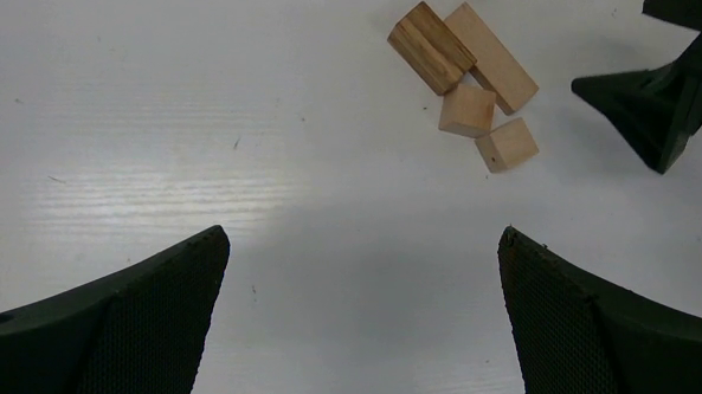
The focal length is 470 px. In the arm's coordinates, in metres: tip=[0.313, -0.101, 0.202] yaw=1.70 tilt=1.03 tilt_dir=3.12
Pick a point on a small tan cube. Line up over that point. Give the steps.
Small tan cube: pixel (509, 144)
Spot straight below the gripper: (310, 238)
Offset right in the picture ≈ 0.139 m
Offset up in the picture ≈ 0.068 m
Picture right, in the arm's axes = (cos(yaw), sin(yaw)) = (cos(1.70), sin(1.70)) = (-0.129, 0.992)
Picture up, in the arm's axes = (-sin(yaw), cos(yaw)) = (-0.992, -0.129)
Move = offset right * picture right + offset up * picture up = 0.139 * (-0.129, 0.992) + 0.068 * (-0.992, -0.129) = (-0.085, 0.129) m
Goal = tip + move = (0.313, -0.101) + (-0.085, 0.129) = (0.228, 0.028) m
Length of the move = sqrt((-0.085)^2 + 0.129^2) = 0.154 m
Lined up to begin with (within 0.02 m)? 0.154 >= 0.02, so no
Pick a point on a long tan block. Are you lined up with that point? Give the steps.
Long tan block: pixel (498, 71)
Spot straight below the gripper: (310, 238)
Offset right in the picture ≈ 0.139 m
Offset up in the picture ≈ 0.127 m
Picture right, in the arm's axes = (cos(yaw), sin(yaw)) = (cos(1.70), sin(1.70)) = (-0.129, 0.992)
Picture up, in the arm's axes = (-sin(yaw), cos(yaw)) = (-0.992, -0.129)
Move = offset right * picture right + offset up * picture up = 0.139 * (-0.129, 0.992) + 0.127 * (-0.992, -0.129) = (-0.144, 0.122) m
Goal = tip + move = (0.313, -0.101) + (-0.144, 0.122) = (0.169, 0.021) m
Length of the move = sqrt((-0.144)^2 + 0.122^2) = 0.189 m
Lined up (within 0.02 m)? 0.189 >= 0.02, so no
